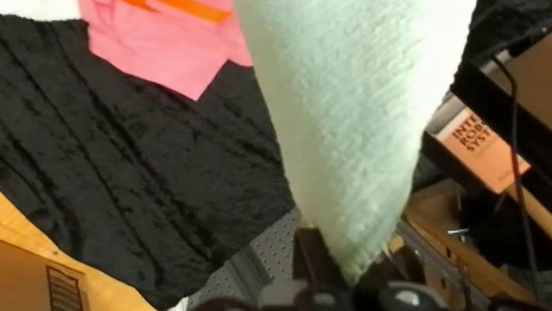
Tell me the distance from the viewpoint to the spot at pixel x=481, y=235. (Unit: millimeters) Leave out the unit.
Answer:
1849
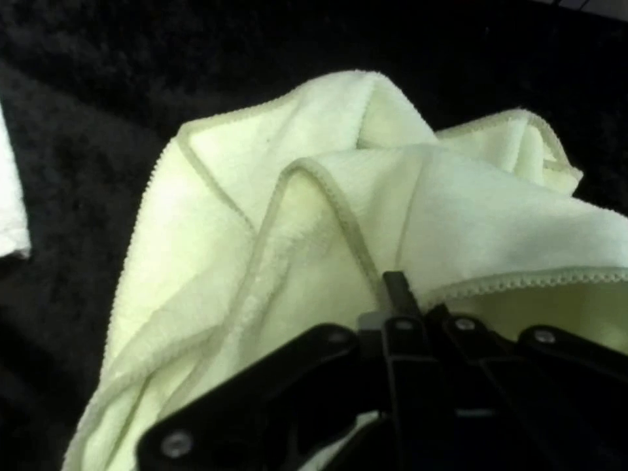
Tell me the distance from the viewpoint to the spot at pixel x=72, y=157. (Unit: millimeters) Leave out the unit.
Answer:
209
